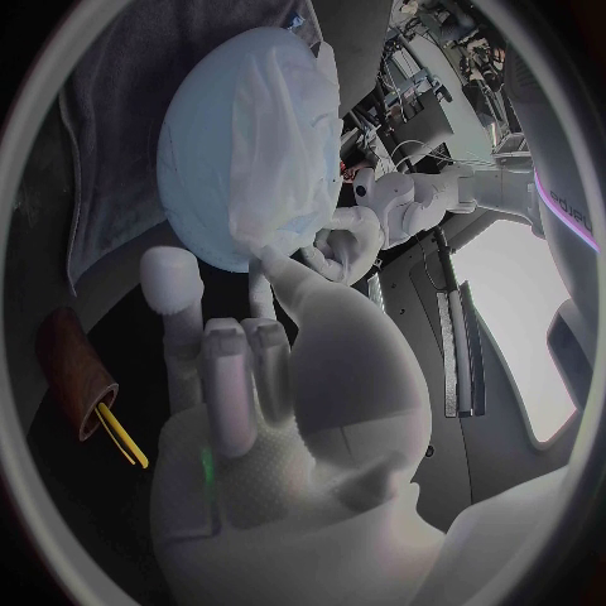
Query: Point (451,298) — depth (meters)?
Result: Estimated at 0.477 m.
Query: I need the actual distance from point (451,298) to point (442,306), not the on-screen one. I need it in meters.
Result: Around 0.042 m, point to point.
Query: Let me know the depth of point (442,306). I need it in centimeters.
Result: Point (442,306) sits about 49.8 cm away.
